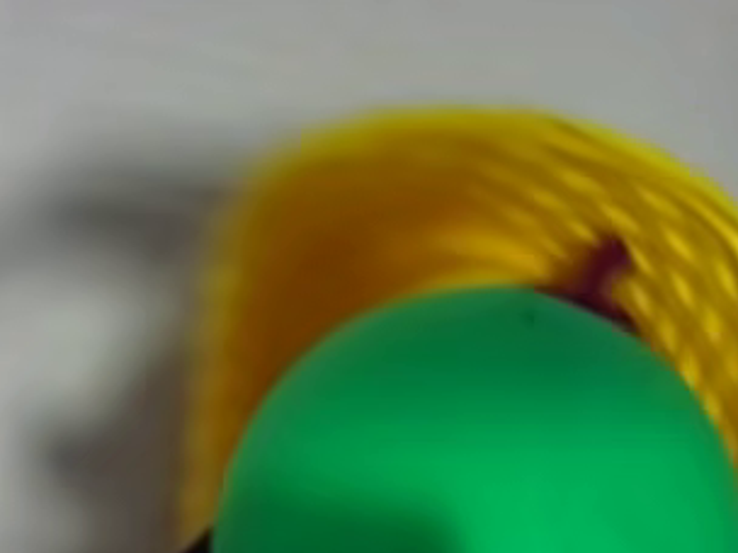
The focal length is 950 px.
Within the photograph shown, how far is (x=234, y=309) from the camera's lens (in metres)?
0.244

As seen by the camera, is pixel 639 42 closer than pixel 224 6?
No

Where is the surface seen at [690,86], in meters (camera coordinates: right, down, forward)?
(0.140, -0.086, 0.394)

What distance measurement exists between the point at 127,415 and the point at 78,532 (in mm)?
46

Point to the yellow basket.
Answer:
(243,328)

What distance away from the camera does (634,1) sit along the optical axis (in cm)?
39.5

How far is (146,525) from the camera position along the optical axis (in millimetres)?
326

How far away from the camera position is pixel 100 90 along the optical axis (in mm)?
345

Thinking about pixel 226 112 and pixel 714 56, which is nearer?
pixel 226 112

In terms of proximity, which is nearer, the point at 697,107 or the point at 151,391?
the point at 151,391

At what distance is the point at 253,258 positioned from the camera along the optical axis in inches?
9.85

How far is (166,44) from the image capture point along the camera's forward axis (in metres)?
0.352

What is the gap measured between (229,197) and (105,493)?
0.384 ft

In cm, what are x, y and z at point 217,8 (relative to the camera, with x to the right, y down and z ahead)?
(-6.1, -10.5, 35.8)

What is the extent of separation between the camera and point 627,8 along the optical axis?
1.291ft

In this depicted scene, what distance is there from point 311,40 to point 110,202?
100mm

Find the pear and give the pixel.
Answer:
(481, 525)

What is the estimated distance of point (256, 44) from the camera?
35.9 cm

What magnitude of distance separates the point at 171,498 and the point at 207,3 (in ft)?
0.616
